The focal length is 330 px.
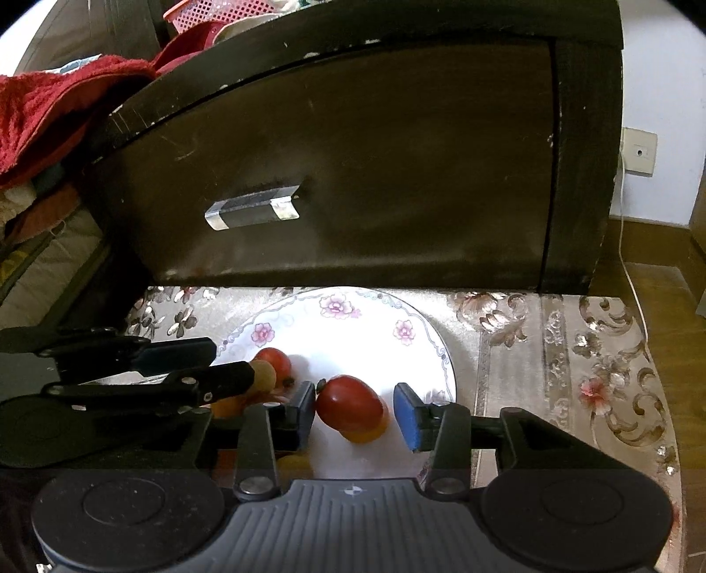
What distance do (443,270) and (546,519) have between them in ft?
0.731

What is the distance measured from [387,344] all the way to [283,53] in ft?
0.658

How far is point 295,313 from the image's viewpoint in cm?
24.9

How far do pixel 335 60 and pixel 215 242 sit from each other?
0.682 ft

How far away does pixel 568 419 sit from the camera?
0.518ft

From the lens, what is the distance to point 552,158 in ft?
0.520

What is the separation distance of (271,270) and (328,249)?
7.1 centimetres

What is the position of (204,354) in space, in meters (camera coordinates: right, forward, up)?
(-0.091, 0.181, -0.026)

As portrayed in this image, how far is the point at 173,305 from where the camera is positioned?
33.9 cm

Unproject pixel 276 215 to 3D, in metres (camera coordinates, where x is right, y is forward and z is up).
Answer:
(-0.059, 0.231, 0.071)

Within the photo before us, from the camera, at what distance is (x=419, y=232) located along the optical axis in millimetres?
232

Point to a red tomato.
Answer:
[350, 408]

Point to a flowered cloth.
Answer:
(551, 352)

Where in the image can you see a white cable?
(620, 247)

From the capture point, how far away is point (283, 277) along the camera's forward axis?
306mm

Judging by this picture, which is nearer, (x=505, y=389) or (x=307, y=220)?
(x=505, y=389)

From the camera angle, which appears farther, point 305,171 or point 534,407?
point 305,171

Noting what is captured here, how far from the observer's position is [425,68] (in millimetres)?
142

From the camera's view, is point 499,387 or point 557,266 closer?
point 499,387

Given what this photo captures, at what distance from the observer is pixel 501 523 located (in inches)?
1.71

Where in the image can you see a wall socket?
[638,152]
